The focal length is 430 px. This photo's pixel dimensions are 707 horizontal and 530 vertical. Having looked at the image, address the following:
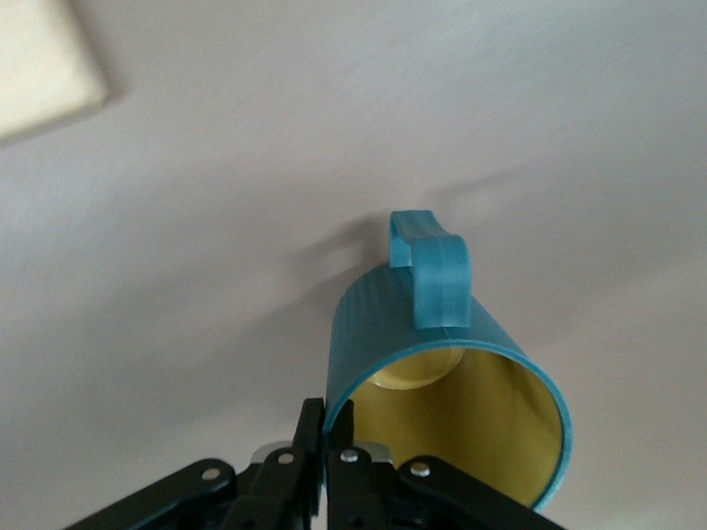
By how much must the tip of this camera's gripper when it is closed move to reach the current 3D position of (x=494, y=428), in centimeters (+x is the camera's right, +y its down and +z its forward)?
(7.0, 1.0, 2.0)

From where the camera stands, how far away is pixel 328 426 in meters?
0.14

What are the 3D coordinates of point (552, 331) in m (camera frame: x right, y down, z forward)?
(0.117, 0.039, 0.254)

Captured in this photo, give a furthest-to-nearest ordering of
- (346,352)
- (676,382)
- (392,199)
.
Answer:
(676,382), (392,199), (346,352)

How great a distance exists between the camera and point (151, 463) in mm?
262

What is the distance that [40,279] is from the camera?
221 millimetres

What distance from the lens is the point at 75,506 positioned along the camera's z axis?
26.7 centimetres

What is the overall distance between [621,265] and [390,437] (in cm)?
16.5

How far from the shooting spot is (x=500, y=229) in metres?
0.23

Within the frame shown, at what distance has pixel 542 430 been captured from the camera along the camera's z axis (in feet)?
0.52

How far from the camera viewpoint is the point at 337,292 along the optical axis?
0.23 m

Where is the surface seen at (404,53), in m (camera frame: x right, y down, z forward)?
(0.023, -0.101, 0.201)

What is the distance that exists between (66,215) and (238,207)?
0.09 metres

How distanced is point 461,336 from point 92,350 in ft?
0.68

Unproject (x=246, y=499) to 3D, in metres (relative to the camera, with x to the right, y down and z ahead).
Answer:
(-0.024, 0.051, 0.092)

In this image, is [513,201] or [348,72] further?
[513,201]

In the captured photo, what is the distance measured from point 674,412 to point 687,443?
3.0cm

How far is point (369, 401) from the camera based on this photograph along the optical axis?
21.9 cm

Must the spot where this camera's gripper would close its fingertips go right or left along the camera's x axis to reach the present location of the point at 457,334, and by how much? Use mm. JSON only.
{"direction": "right", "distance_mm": 43}

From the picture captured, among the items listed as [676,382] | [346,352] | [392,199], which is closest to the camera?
[346,352]

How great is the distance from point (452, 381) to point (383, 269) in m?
0.07

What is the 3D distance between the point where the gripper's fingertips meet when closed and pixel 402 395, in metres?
0.07

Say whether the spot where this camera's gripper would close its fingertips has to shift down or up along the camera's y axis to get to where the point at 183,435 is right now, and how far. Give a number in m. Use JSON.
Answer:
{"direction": "down", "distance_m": 0.043}

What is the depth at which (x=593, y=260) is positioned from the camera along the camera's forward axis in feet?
0.79

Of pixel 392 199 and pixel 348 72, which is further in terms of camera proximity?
pixel 392 199

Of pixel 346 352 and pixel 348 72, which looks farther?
pixel 348 72

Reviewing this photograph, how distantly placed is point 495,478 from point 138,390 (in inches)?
7.77
